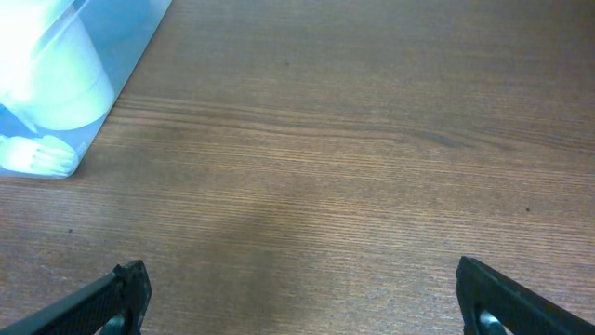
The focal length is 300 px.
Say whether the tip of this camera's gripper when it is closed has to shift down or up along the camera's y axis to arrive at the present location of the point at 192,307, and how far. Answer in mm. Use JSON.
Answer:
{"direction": "down", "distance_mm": 53}

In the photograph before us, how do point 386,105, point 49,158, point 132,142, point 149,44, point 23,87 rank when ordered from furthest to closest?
point 149,44 > point 386,105 > point 132,142 > point 49,158 > point 23,87

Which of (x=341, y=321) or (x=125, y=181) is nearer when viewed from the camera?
(x=341, y=321)

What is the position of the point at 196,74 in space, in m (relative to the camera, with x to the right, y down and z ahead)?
(-0.100, -0.093, 0.306)

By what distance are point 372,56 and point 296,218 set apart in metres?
0.21

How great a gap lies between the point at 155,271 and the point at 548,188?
30.4cm

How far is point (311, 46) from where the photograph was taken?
1.105ft

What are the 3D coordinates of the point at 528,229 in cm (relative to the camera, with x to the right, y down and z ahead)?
(17.3, 4.7, 22.1)

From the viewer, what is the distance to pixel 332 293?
19.3 centimetres

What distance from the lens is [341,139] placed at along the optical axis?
10.40 inches

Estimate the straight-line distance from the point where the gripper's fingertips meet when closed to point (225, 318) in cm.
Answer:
11.5

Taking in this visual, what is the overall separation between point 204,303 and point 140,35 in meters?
0.27

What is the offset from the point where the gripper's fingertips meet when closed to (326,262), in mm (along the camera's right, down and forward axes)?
(22, 30, 109)

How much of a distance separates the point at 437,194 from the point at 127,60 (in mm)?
306

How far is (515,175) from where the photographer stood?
247 mm

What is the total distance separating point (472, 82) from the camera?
310 mm

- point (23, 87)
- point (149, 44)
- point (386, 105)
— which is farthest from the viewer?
point (149, 44)

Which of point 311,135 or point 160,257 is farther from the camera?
point 311,135

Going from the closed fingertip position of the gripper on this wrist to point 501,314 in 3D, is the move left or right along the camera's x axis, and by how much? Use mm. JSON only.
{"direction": "right", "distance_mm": 51}

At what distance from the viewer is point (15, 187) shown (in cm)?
23.0

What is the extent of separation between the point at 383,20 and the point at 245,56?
0.18 meters

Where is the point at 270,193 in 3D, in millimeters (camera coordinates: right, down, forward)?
(-19, 21, 233)

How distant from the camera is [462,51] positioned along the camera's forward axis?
0.34 m

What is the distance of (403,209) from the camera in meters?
0.23

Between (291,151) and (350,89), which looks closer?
(291,151)

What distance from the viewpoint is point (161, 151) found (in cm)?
25.3

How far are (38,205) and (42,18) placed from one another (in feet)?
0.43
